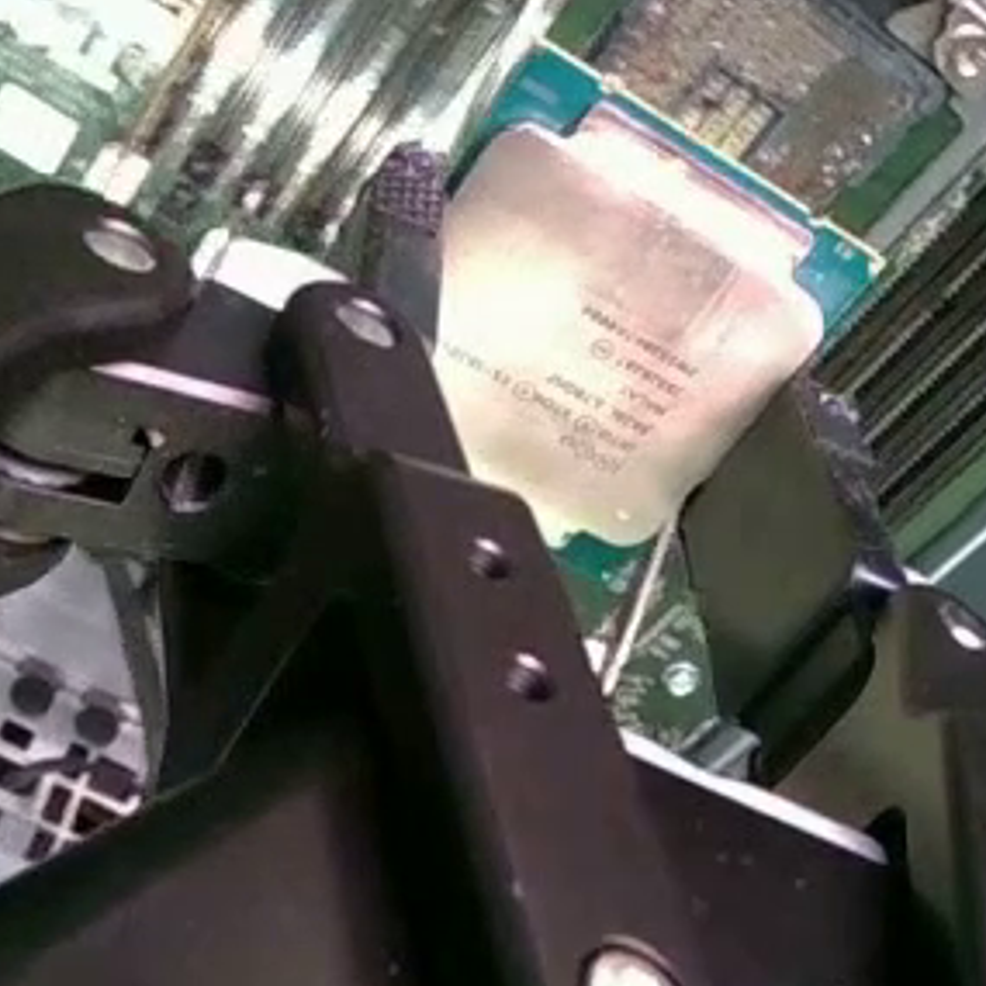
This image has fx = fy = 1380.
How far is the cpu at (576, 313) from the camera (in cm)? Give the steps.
Physical span ≈ 4.1 cm
Endpoints: (443, 225), (745, 426)
Apparent span = √((745 − 443)² + (426 − 225)²) = 363 px
Depth = focal length × physical span / apparent span = 1380 × 4.1 / 363 = 15.6 cm
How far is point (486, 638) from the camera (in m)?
0.079
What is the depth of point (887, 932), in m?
0.087
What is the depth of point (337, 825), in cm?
7.2
